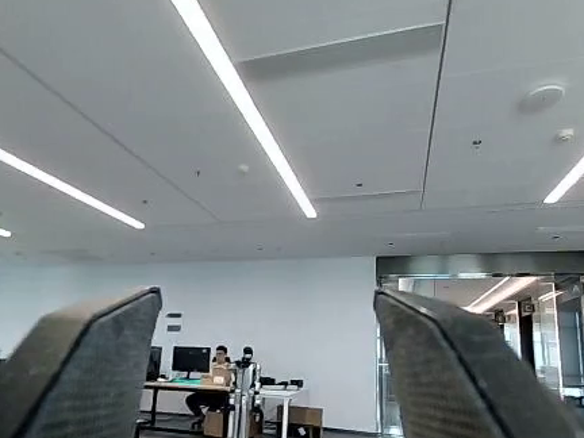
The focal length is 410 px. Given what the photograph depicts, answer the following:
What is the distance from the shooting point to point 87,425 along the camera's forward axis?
2.31 inches

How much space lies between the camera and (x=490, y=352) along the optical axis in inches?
2.49

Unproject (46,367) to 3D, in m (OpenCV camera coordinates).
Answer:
(-0.036, 0.021, 0.055)

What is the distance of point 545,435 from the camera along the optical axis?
5.1 centimetres

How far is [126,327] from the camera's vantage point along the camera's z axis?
0.076 metres

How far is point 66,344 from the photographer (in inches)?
2.32

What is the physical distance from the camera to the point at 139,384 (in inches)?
3.20

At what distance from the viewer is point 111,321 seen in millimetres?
69

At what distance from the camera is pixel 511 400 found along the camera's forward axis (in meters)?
0.056

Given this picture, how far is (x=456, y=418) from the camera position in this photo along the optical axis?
61 millimetres

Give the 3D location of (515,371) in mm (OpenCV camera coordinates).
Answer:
(33, 22, 60)
